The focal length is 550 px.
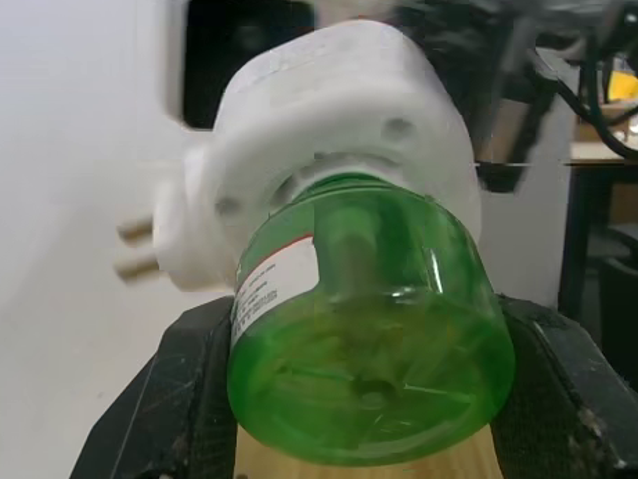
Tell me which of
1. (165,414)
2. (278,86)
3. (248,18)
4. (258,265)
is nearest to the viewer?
(165,414)

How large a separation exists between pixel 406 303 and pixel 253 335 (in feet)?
0.068

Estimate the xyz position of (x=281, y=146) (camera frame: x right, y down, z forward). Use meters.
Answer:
(-0.007, -0.017, 0.104)

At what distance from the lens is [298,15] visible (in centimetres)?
17.0

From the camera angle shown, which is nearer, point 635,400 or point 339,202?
point 635,400

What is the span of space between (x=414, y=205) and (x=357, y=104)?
2.7cm

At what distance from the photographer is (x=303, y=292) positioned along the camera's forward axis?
7.2 centimetres

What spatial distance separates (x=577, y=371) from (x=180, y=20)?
13.9cm

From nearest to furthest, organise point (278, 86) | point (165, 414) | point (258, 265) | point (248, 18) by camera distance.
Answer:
point (165, 414), point (258, 265), point (278, 86), point (248, 18)

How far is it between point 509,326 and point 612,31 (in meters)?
0.226

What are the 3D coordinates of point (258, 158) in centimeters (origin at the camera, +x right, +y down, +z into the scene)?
(-1.2, -1.5, 10.6)

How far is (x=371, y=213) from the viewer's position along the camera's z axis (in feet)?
0.265

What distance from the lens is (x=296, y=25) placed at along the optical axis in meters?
0.171

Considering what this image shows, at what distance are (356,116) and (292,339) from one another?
0.157 ft

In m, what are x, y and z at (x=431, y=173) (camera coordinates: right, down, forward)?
(0.022, -0.013, 0.109)

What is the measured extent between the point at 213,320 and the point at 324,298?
0.021m

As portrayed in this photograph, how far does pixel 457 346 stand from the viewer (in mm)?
72

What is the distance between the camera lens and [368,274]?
71 millimetres

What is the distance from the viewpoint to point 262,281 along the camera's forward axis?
7.8 cm

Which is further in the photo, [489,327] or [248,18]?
[248,18]

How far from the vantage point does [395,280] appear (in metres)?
0.070

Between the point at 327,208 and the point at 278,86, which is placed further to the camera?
the point at 278,86

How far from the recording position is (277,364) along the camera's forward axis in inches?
2.87
